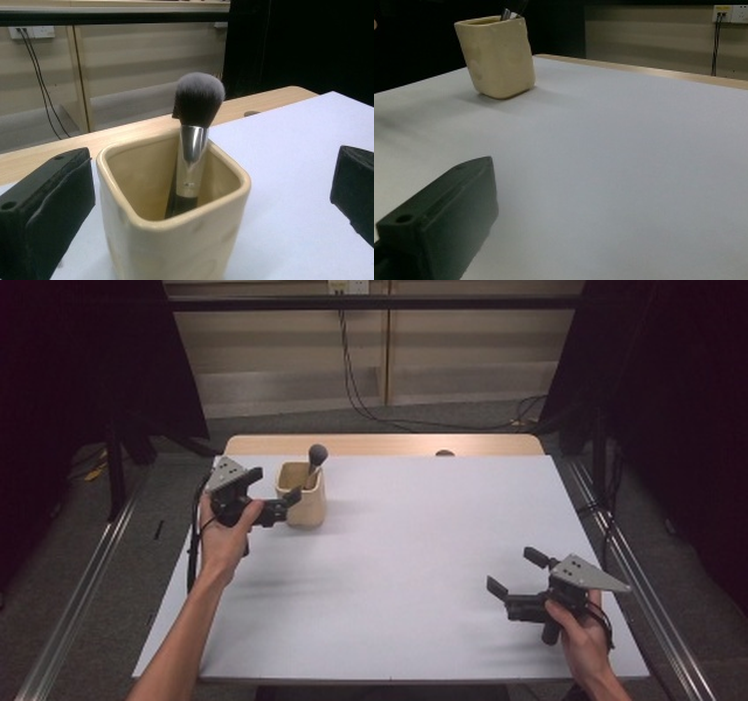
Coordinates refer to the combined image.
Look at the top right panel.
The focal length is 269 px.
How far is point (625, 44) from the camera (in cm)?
164.5
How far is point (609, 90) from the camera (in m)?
0.416
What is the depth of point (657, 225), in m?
0.191
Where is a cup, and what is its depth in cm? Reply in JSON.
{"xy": [496, 58], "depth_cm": 37.7}
